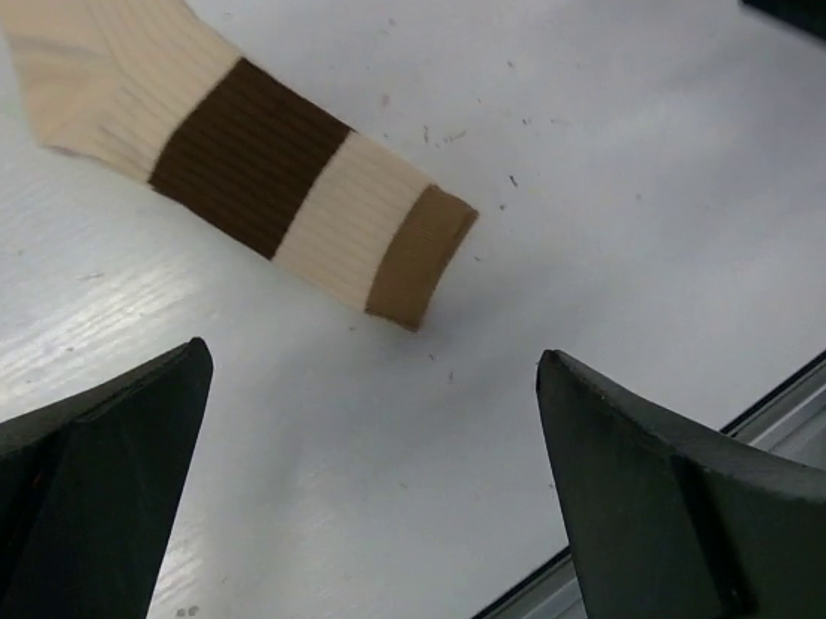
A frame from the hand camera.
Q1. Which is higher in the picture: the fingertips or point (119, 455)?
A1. The fingertips are higher in the picture.

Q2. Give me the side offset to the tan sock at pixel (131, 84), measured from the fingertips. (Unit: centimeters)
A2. Approximately 12.0 centimeters to the left.

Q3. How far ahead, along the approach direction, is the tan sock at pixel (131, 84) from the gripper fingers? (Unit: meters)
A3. Something like 0.166 meters.

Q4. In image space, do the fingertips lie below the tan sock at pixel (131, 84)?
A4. Yes.

